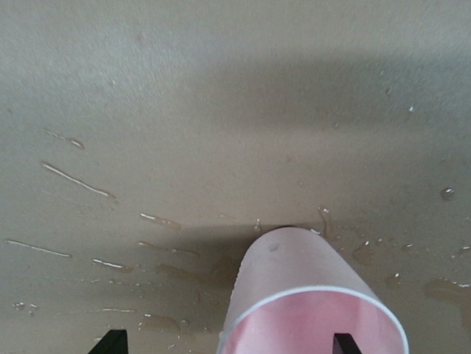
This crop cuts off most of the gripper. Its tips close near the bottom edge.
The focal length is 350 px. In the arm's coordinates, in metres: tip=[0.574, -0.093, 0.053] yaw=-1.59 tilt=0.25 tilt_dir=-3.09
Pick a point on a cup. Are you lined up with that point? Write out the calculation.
Cup: pixel (274, 350)
Going straight down, the gripper lands at: (230, 352)
Offset right in the image ≈ 0.022 m
Offset up in the image ≈ -0.018 m
Image right, in the arm's axes = (cos(yaw), sin(yaw)) = (cos(-1.59), sin(-1.59)) = (-0.019, -1.000)
Image up, in the arm's axes = (-sin(yaw), cos(yaw)) = (1.000, -0.019)
Move = offset right · image right + offset up · image up = 0.022 · (-0.019, -1.000) + (-0.018) · (1.000, -0.019) = (-0.018, -0.022) m
Goal = tip + move = (0.574, -0.093) + (-0.018, -0.022) = (0.556, -0.115) m
Length of the move = √((-0.018)² + (-0.022)²) = 0.028 m
Lined up (within 0.02 m)? 0.028 ≥ 0.02, so no
